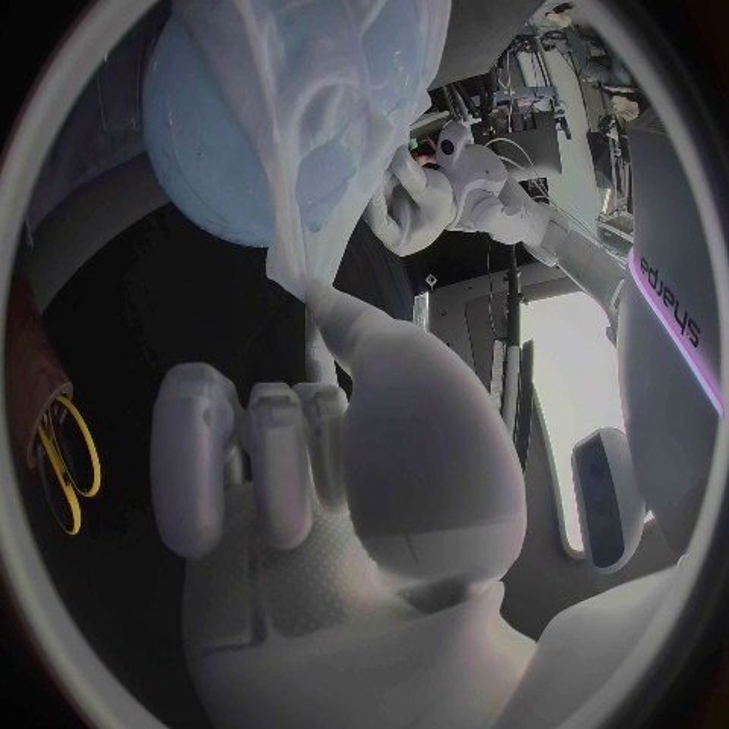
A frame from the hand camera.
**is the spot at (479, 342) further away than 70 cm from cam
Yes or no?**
Yes.

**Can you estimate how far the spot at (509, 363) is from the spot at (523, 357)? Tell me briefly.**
About 4.6 cm apart.

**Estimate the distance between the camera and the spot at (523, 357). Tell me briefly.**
48.0 cm.

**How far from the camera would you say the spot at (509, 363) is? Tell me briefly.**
I'd say 49.8 cm.

